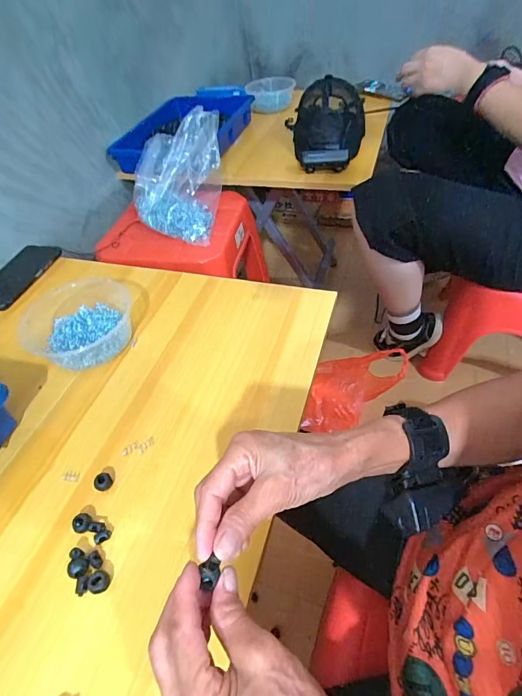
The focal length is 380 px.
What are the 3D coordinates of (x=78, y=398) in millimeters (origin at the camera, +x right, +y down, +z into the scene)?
(-215, 60, 446)

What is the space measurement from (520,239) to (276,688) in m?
0.764

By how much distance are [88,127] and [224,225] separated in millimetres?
313

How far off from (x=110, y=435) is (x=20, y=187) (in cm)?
46.7

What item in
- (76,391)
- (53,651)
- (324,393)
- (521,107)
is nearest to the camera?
(53,651)

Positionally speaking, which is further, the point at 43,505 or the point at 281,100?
the point at 281,100

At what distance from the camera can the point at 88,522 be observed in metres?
0.342

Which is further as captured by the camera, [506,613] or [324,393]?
[324,393]

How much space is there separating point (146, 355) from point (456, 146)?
62.0 centimetres

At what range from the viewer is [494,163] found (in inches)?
25.63

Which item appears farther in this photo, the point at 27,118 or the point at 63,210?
the point at 63,210

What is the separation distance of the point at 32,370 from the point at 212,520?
1.164ft

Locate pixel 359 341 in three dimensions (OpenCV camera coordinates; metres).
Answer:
(0.273, -0.017, 1.063)

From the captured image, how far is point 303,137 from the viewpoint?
73.3 centimetres

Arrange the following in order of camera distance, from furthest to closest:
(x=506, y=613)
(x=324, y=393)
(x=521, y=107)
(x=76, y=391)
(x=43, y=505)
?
(x=324, y=393)
(x=521, y=107)
(x=76, y=391)
(x=43, y=505)
(x=506, y=613)

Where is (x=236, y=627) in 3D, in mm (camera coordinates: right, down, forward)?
(-15, 166, 221)

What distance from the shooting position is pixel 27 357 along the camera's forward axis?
491 millimetres

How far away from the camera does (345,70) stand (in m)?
1.102

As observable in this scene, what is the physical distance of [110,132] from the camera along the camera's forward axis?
77.0 cm

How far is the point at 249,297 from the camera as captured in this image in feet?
1.754

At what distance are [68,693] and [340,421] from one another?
63.0 cm

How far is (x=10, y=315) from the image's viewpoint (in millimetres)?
541

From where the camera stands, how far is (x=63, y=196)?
701 mm
